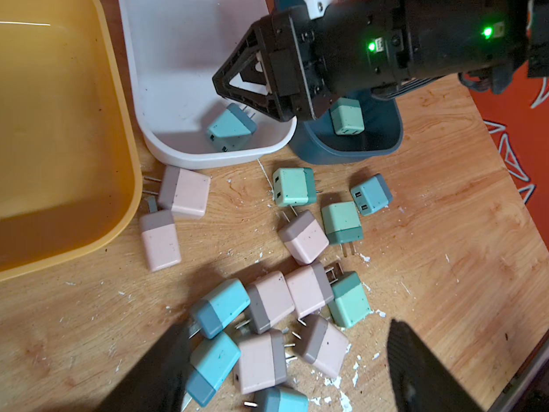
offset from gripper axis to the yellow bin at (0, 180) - left: 23.9 cm; down: 3.3 cm
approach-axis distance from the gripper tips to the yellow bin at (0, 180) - 15.4 cm
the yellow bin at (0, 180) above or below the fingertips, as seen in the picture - above
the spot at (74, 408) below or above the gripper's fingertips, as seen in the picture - below
